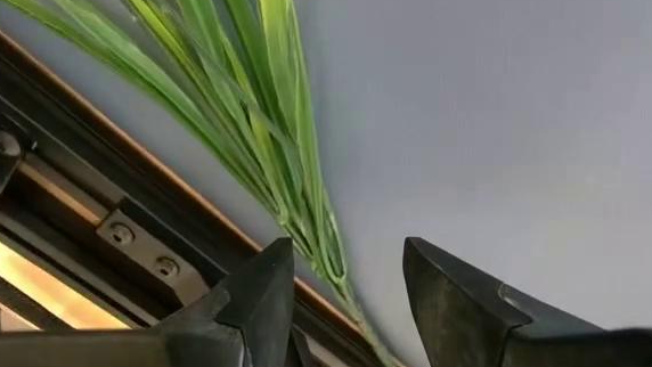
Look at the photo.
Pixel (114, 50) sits 11.3 centimeters from the camera.
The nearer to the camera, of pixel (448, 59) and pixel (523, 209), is pixel (448, 59).
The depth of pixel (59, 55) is 11.8 centimeters.
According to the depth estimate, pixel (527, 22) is 9.9 centimeters from the camera.
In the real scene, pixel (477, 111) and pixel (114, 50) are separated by 11.4 centimeters, point to point.
